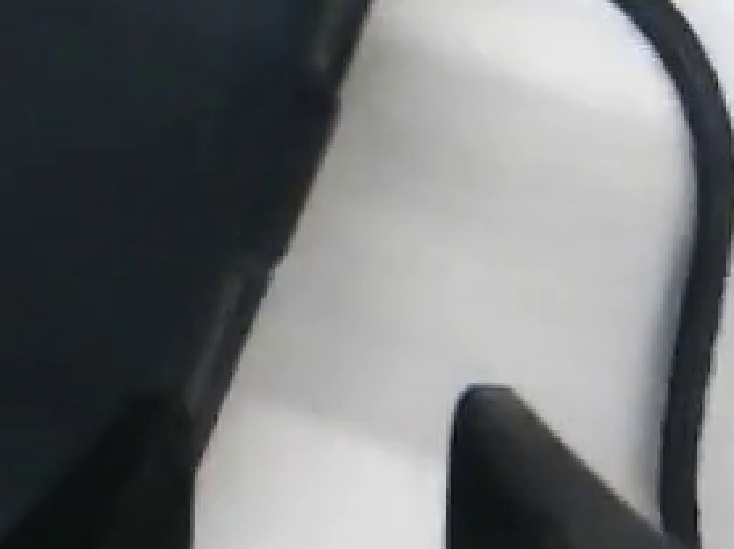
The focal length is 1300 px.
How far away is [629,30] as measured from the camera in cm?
21.1

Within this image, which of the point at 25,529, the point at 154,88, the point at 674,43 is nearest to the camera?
the point at 25,529

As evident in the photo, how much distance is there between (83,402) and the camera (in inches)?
6.97

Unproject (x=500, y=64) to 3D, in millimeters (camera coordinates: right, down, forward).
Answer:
(22, -35, 215)

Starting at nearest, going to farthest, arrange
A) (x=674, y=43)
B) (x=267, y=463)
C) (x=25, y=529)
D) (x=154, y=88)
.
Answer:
(x=25, y=529), (x=154, y=88), (x=674, y=43), (x=267, y=463)

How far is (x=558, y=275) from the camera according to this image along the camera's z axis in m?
0.23

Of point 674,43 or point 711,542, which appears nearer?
point 674,43

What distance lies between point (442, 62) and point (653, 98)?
3.5 centimetres

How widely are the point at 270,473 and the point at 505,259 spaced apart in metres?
0.06

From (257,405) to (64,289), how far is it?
76 mm

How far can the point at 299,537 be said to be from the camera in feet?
0.82

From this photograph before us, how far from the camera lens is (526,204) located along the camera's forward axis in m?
0.22

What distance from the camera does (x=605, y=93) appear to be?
0.21 meters

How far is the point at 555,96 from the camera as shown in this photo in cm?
21.6

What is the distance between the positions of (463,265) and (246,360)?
0.142 ft

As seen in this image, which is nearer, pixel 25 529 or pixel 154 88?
pixel 25 529

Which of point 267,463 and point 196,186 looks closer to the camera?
point 196,186

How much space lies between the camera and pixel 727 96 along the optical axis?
0.21m

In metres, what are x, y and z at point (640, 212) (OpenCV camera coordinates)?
(0.046, -0.011, 0.223)

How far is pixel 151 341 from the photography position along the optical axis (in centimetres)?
17.4

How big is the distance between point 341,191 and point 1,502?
7.7cm

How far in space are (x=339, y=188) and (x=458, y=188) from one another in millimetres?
20

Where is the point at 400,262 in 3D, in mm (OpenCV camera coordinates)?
(6, -2, 228)
